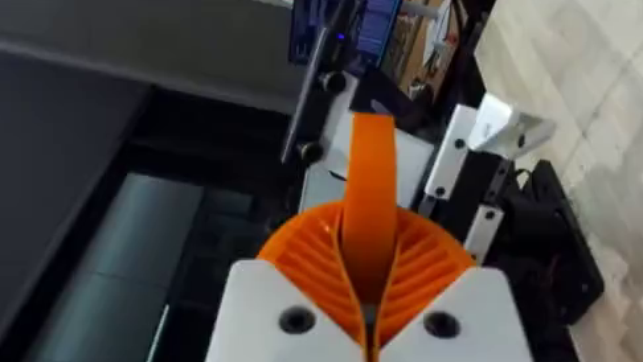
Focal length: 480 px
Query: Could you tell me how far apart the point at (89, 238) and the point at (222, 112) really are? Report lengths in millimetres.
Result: 893 mm
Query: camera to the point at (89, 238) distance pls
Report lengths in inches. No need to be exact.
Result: 83 in
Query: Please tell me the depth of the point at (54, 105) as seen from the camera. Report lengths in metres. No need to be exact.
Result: 2.25 m
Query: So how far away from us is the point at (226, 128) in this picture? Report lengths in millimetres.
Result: 2598 mm
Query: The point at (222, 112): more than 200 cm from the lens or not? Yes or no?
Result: yes
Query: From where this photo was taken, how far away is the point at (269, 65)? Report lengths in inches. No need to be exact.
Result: 101 in
